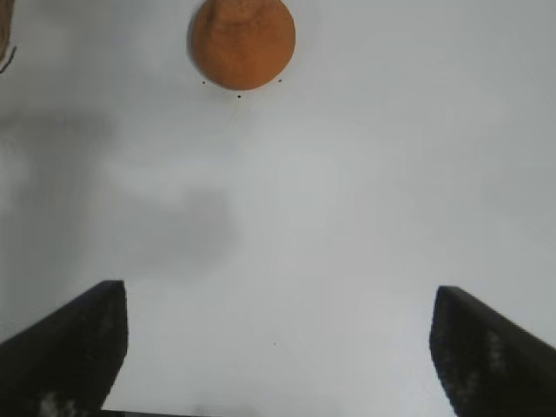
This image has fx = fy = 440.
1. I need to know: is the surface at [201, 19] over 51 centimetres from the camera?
no
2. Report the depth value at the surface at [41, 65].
38.6 centimetres
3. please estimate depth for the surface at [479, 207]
36.3 centimetres
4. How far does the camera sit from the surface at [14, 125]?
37.9 centimetres
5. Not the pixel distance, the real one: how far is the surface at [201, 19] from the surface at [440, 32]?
20.3 centimetres
